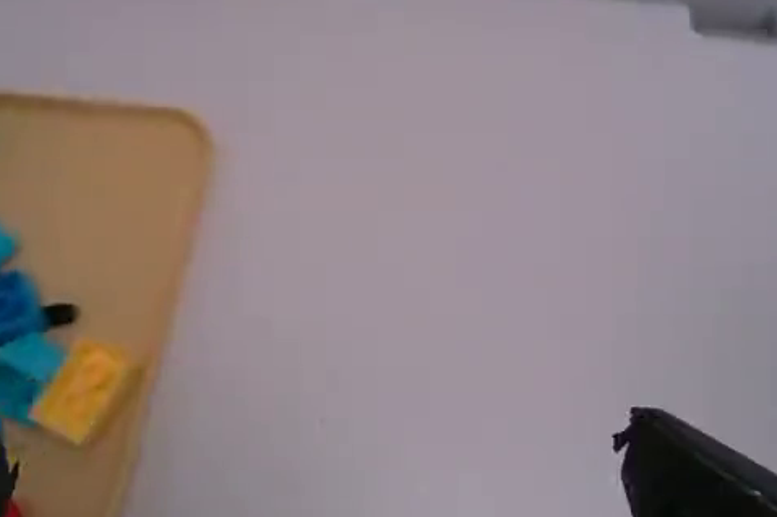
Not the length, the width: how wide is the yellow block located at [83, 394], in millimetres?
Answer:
35 millimetres
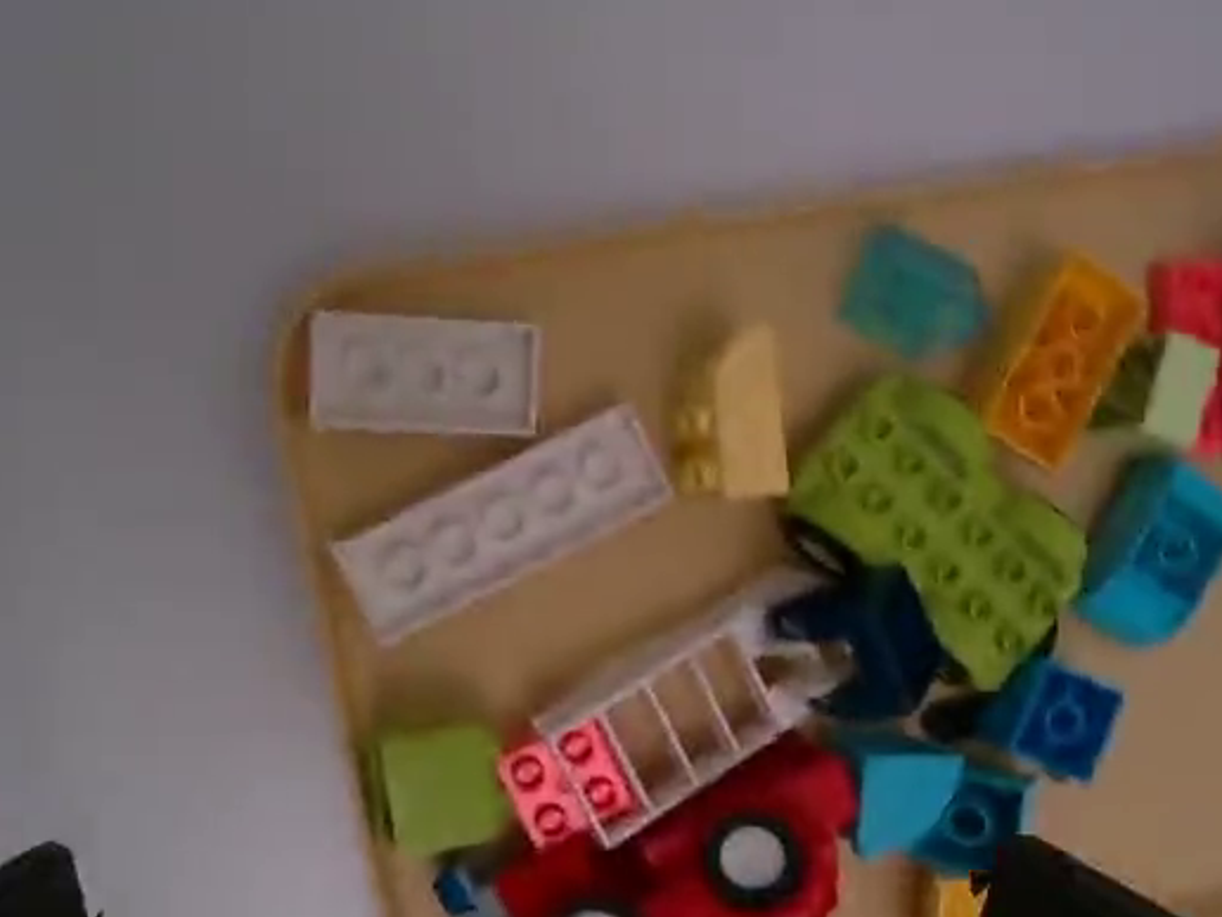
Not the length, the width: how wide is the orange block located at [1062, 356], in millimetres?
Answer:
38 millimetres
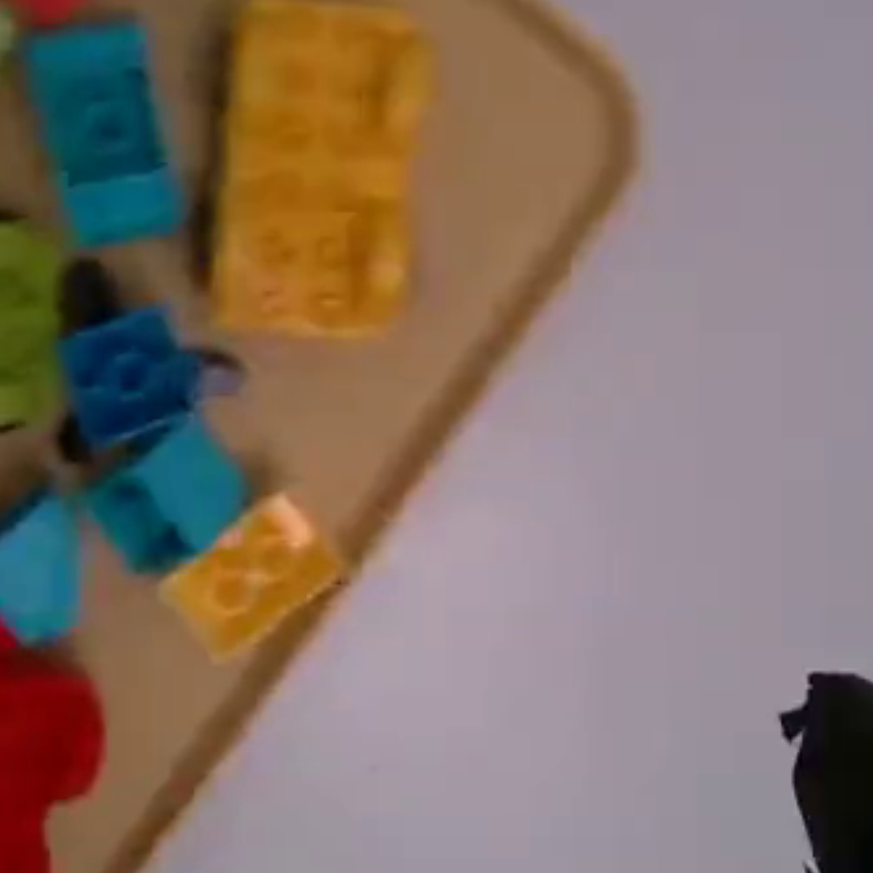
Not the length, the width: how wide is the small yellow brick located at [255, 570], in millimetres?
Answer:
33 millimetres
